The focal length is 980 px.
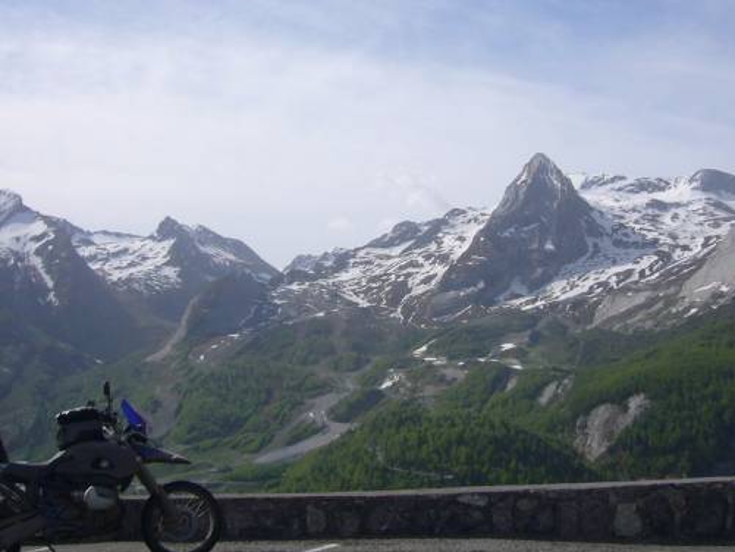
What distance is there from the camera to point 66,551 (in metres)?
13.5

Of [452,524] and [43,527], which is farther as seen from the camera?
[452,524]

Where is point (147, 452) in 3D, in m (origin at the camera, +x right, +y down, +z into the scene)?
(-2.67, 2.15, 12.07)

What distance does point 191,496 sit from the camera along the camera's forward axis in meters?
12.4

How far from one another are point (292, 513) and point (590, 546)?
4.16m

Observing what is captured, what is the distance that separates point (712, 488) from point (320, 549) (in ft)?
17.1

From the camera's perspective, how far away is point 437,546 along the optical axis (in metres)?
12.8

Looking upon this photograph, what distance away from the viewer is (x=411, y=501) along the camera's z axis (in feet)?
45.1

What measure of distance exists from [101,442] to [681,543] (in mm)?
7412

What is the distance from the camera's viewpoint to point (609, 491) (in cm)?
1311

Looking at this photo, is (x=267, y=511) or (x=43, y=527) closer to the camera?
(x=43, y=527)

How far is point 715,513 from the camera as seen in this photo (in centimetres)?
1274

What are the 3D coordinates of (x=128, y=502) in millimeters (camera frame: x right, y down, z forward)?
(-3334, 3165, 13875)

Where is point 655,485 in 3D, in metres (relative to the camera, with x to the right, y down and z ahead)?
(3.82, 2.78, 12.96)

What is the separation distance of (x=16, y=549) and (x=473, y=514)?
5.83 m

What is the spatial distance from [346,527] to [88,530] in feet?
12.1

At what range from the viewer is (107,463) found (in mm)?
11804

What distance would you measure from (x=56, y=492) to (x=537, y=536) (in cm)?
617

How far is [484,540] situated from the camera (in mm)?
13060

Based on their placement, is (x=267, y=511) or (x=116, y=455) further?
(x=267, y=511)

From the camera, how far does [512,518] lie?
13307 mm
